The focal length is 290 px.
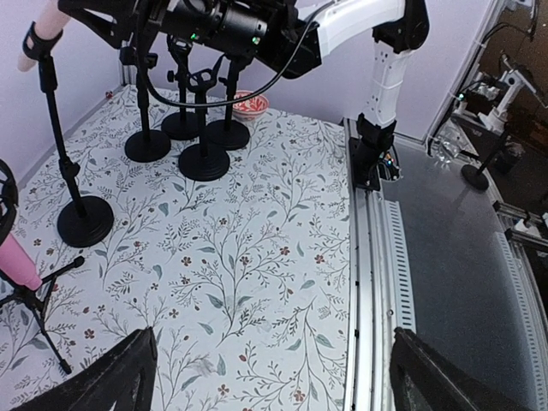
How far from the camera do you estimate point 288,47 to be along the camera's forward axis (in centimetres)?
28.3

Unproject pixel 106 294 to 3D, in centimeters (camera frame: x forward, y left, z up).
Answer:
(38.7, 25.4, -14.4)

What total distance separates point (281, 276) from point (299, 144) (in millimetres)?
375

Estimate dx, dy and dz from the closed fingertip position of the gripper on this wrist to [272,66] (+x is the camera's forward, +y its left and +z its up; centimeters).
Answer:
(20.2, -0.1, 19.9)

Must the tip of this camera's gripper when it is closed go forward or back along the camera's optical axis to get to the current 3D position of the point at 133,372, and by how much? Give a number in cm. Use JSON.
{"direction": "back", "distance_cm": 1.8}

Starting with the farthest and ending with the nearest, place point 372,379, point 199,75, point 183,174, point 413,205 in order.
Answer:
point 413,205 → point 183,174 → point 199,75 → point 372,379

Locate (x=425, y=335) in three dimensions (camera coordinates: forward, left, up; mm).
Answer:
(424, -269, -233)

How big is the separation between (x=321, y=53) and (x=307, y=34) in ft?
0.119

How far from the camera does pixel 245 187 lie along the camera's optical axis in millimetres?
591

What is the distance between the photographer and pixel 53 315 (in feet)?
1.114

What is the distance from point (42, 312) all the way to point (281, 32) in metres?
0.496

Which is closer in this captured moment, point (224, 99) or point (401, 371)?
point (401, 371)

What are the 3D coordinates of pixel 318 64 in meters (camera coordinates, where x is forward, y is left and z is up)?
(0.327, -0.058, 0.167)

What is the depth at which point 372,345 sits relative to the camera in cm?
40.5

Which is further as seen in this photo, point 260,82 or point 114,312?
point 260,82

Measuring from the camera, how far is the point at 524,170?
8.224 ft

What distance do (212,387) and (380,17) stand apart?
56.1 cm

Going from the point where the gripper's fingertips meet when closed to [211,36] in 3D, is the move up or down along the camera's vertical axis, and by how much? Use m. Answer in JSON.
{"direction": "up", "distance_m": 0.211}

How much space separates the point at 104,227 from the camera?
1.492 ft

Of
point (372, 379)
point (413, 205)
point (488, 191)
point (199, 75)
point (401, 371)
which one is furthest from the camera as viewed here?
point (488, 191)

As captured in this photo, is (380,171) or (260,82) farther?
(260,82)

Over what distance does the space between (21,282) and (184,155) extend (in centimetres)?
43.6

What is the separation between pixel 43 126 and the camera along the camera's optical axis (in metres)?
0.546

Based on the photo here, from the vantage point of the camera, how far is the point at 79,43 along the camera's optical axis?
1.884 feet

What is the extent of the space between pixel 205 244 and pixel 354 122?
2.032 ft

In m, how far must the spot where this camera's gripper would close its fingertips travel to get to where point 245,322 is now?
0.337

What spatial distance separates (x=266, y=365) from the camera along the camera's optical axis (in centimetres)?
36.5
